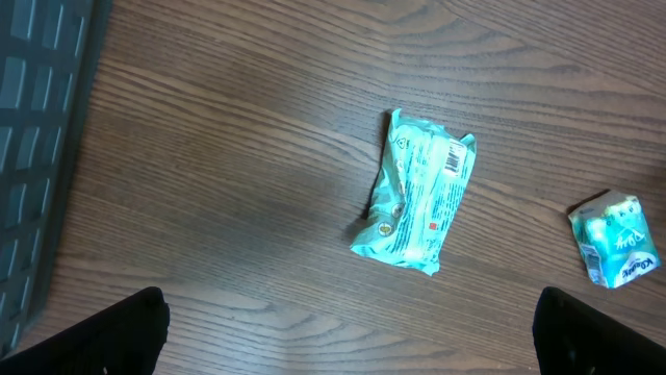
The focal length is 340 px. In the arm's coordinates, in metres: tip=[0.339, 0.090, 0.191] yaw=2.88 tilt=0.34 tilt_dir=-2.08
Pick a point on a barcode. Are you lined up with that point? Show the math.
Barcode: pixel (456, 149)
Going straight down, the gripper lands at: (313, 199)
Error right in the image ≈ 0.114 m
Error up in the image ≈ 0.044 m
Image right, in the arm's axes = (cos(yaw), sin(yaw)) = (cos(2.88), sin(2.88)) = (-0.966, 0.259)
Image up, in the arm's axes = (-sin(yaw), cos(yaw)) = (-0.259, -0.966)
Move = error right * image right + error up * image up = 0.114 * (-0.966, 0.259) + 0.044 * (-0.259, -0.966) = (-0.122, -0.013) m
New position = tip + move = (0.339, 0.090) + (-0.122, -0.013) = (0.217, 0.077) m
Length of the move = sqrt((-0.122)^2 + (-0.013)^2) = 0.123 m
Lined up (within 0.02 m)? 0.123 >= 0.02, so no
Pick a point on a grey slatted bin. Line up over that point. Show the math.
Grey slatted bin: pixel (52, 29)
Going straight down, the gripper lands at: (313, 199)
Error right in the image ≈ -0.150 m
Error up in the image ≈ 0.109 m
Image right, in the arm's axes = (cos(yaw), sin(yaw)) = (cos(2.88), sin(2.88)) = (-0.966, 0.259)
Image up, in the arm's axes = (-sin(yaw), cos(yaw)) = (-0.259, -0.966)
Move = error right * image right + error up * image up = -0.150 * (-0.966, 0.259) + 0.109 * (-0.259, -0.966) = (0.117, -0.144) m
New position = tip + move = (0.339, 0.090) + (0.117, -0.144) = (0.456, -0.054) m
Length of the move = sqrt(0.117^2 + (-0.144)^2) = 0.186 m
Already lined up (within 0.02 m)? 0.186 >= 0.02, so no
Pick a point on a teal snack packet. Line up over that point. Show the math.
Teal snack packet: pixel (609, 224)
Going straight down, the gripper lands at: (313, 199)
Error right in the image ≈ 0.253 m
Error up in the image ≈ -0.017 m
Image right, in the arm's axes = (cos(yaw), sin(yaw)) = (cos(2.88), sin(2.88)) = (-0.966, 0.259)
Image up, in the arm's axes = (-sin(yaw), cos(yaw)) = (-0.259, -0.966)
Move = error right * image right + error up * image up = 0.253 * (-0.966, 0.259) + (-0.017) * (-0.259, -0.966) = (-0.240, 0.082) m
New position = tip + move = (0.339, 0.090) + (-0.240, 0.082) = (0.099, 0.172) m
Length of the move = sqrt((-0.240)^2 + 0.082^2) = 0.254 m
Already lined up (within 0.02 m)? 0.254 >= 0.02, so no
